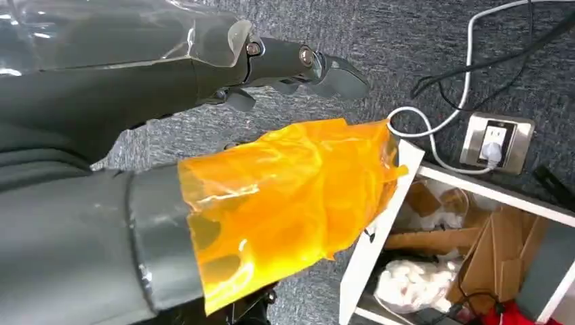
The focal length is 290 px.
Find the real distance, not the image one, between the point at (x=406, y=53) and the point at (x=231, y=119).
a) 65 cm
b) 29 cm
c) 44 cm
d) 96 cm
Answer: c) 44 cm
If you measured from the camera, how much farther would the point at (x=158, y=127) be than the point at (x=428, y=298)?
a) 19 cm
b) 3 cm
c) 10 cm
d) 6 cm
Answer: a) 19 cm
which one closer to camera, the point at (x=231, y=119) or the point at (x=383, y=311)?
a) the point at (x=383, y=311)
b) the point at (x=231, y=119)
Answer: a) the point at (x=383, y=311)
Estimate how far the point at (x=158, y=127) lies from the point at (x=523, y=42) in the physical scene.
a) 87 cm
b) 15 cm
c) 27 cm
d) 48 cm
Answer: a) 87 cm
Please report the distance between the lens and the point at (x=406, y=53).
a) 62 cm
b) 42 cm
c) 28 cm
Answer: a) 62 cm
